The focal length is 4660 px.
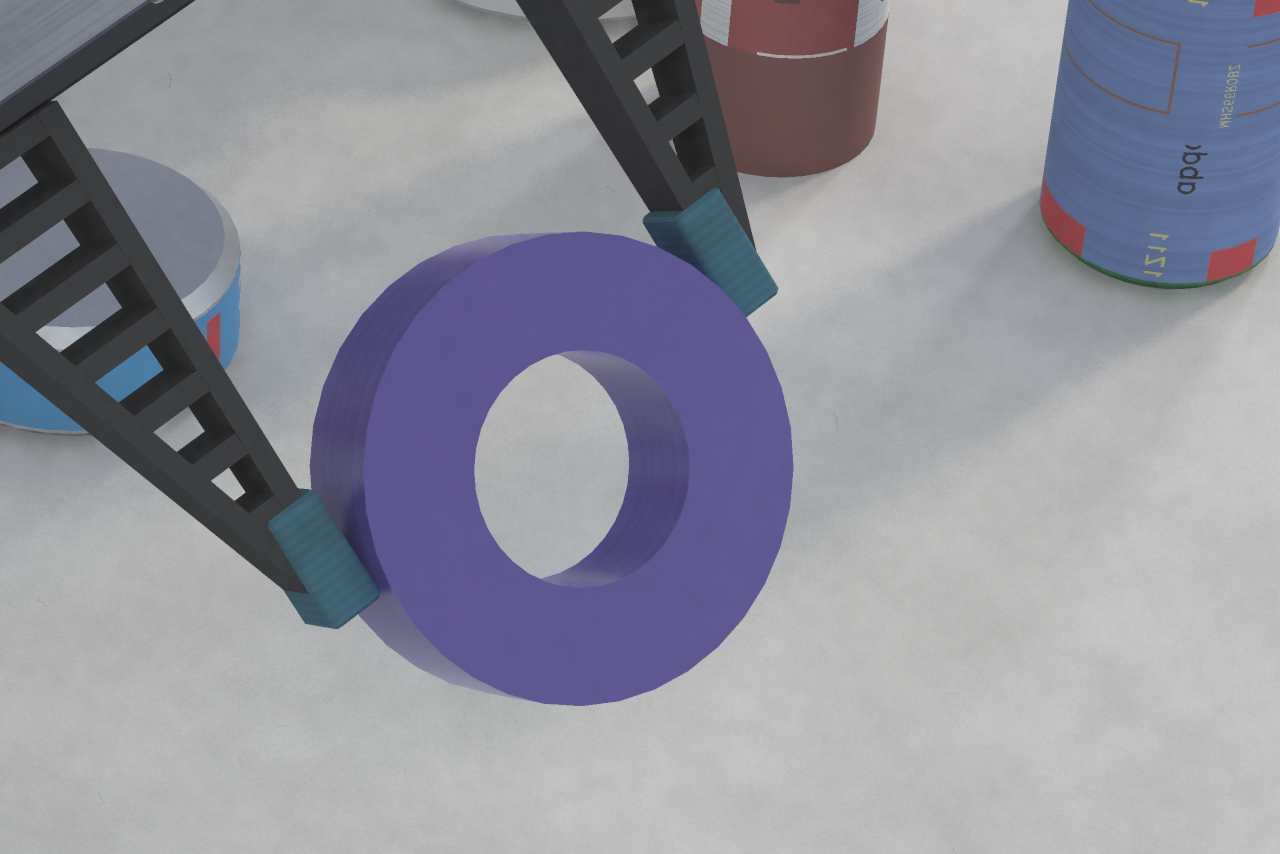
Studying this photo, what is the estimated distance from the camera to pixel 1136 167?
1238mm

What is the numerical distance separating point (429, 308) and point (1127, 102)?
0.635 m

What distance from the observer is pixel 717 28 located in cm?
127.0

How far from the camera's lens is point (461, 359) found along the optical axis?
2.031 feet

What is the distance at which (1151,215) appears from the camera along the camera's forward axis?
1.245m

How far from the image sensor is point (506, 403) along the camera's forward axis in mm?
1208

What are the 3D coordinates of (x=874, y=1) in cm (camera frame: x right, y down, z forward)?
(6.4, -11.6, 127.1)

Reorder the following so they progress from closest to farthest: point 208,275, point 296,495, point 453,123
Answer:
point 296,495, point 208,275, point 453,123

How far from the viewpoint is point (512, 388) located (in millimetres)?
1213

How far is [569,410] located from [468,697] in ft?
0.375

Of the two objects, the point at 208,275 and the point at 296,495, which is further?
the point at 208,275

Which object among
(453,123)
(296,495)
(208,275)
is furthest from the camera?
(453,123)

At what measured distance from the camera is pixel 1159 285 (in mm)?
1260

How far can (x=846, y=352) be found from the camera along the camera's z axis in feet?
4.048

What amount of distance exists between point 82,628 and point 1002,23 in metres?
0.373

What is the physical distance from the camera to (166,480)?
0.609 meters

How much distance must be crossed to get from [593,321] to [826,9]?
2.111 feet

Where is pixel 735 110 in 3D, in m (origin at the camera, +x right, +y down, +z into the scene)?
(0.026, -0.087, 1.282)

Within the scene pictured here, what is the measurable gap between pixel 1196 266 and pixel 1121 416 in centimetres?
5.9

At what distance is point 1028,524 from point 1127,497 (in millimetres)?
29

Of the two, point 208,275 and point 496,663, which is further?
point 208,275

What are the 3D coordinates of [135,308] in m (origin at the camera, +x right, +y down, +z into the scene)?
(-0.066, -0.015, 0.610)

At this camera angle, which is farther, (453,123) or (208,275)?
(453,123)
